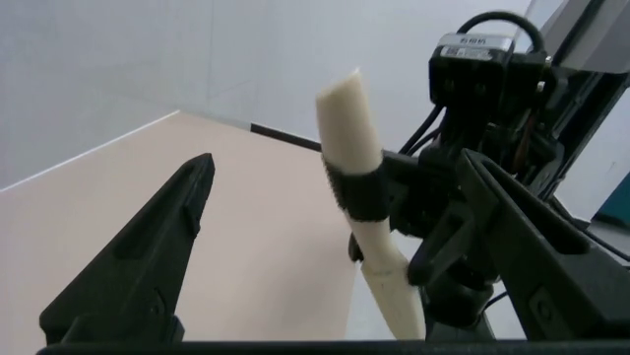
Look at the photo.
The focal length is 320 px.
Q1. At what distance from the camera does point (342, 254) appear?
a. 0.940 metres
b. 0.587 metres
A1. b.

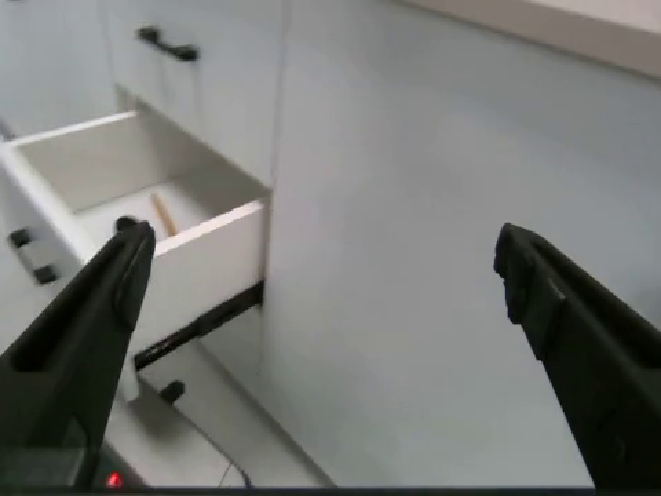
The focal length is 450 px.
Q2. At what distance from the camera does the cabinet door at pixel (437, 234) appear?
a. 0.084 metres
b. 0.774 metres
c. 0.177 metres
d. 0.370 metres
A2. d.

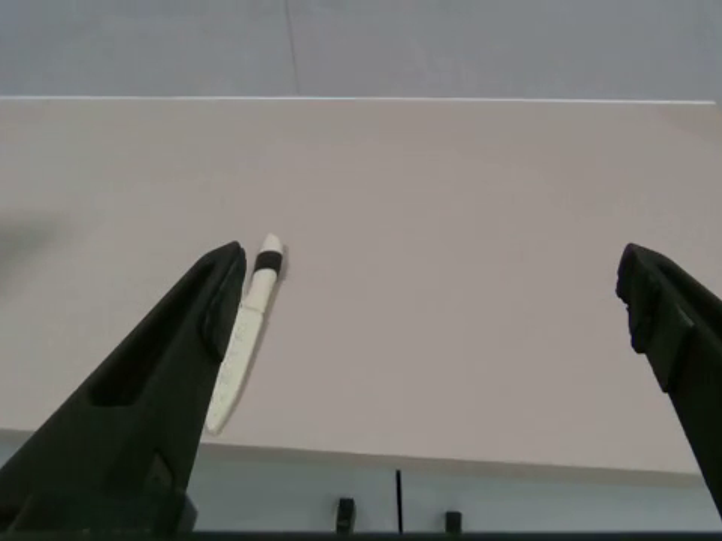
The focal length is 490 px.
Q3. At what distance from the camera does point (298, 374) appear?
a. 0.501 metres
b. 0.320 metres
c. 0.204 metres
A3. b.

